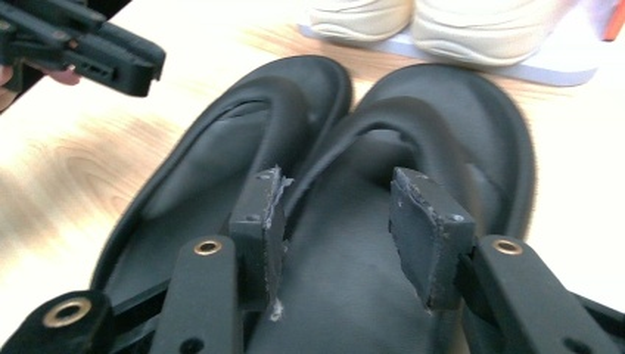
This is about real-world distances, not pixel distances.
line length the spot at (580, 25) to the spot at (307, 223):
8.7 inches
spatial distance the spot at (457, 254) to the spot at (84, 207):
11.5 inches
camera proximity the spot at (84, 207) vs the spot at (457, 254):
the spot at (457, 254)
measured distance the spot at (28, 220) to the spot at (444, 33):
14.1 inches
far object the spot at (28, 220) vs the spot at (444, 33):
the spot at (28, 220)
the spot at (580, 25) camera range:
8.3 inches
